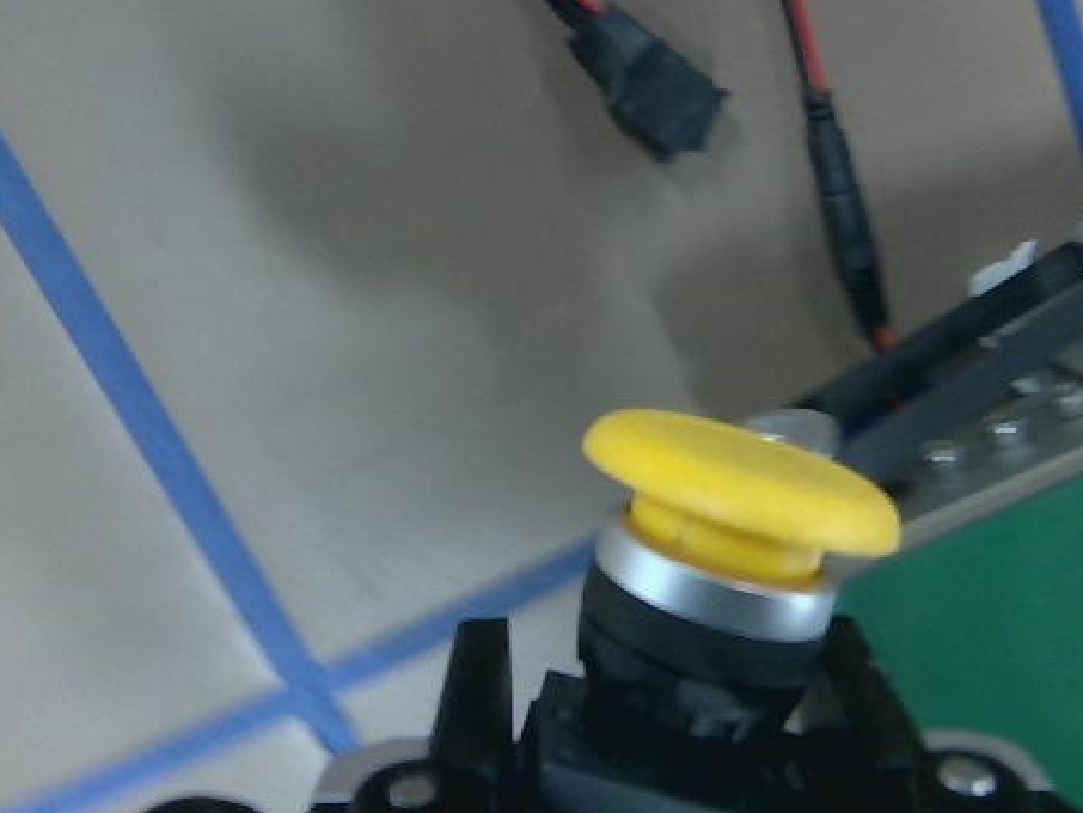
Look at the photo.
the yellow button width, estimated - 0.7 in.
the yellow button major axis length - 1.5 in.
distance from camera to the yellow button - 5.0 in.
